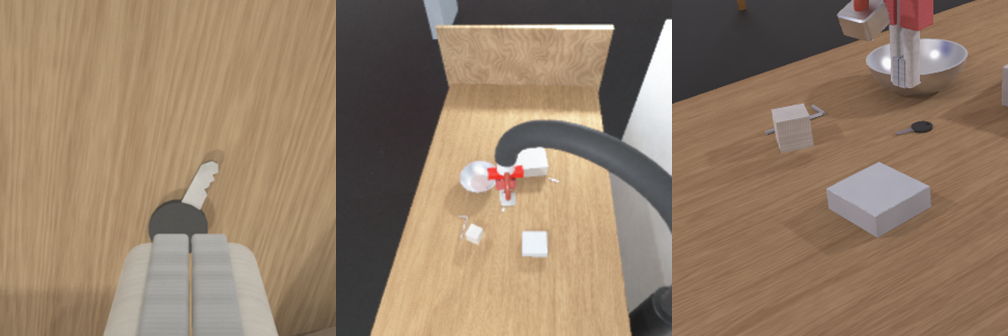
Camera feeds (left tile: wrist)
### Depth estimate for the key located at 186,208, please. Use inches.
5.7 in

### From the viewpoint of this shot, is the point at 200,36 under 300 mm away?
Yep

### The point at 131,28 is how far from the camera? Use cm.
12.5 cm

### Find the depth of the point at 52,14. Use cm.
12.3 cm

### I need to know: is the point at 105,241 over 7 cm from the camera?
Yep

